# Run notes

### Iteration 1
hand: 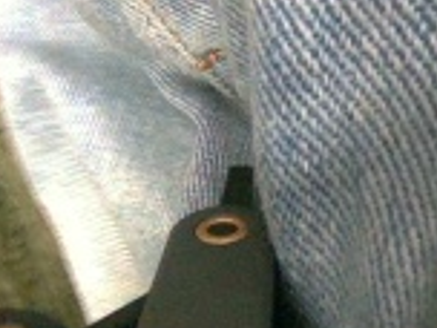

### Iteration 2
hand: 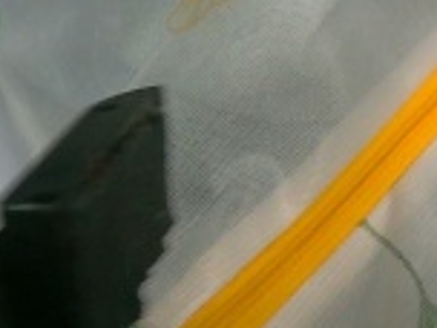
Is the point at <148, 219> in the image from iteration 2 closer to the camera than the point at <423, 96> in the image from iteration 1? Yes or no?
No
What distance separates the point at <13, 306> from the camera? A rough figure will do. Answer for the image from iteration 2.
8 cm
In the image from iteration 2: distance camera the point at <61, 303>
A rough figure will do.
7 cm
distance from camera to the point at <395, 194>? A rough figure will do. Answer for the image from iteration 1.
7 cm
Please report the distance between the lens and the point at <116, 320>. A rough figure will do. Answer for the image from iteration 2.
8 cm
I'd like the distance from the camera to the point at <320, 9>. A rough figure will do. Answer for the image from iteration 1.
7 cm
